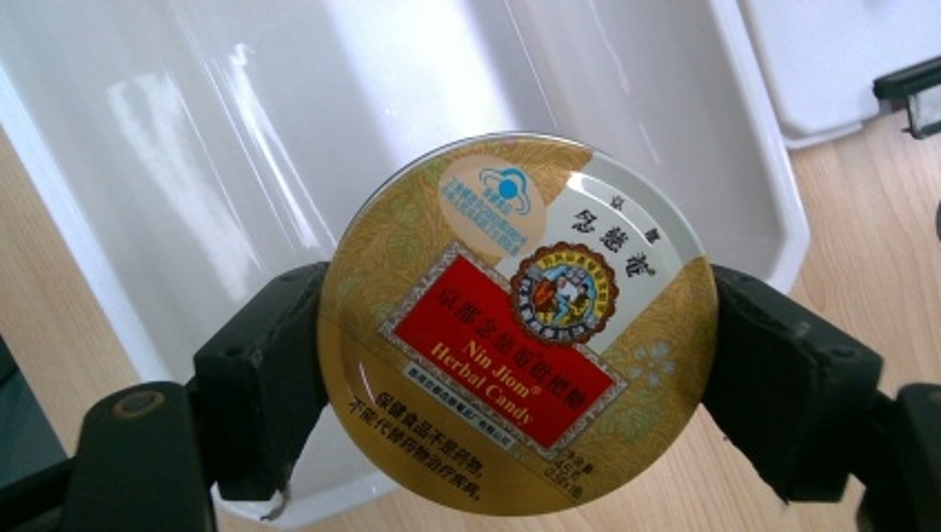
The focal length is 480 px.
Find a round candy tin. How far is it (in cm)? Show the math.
Location: (518, 322)
Edge pixels: (395, 477), (636, 176)
Size in pixels = √((636 − 395)² + (477 − 176)²) = 386 px
Real size ≈ 6.5 cm
Depth = focal length × real size ÷ size in pixels = 480 × 6.5 ÷ 386 = 8.1 cm
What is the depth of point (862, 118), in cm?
24.8
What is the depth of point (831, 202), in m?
0.27
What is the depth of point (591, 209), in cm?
7.6
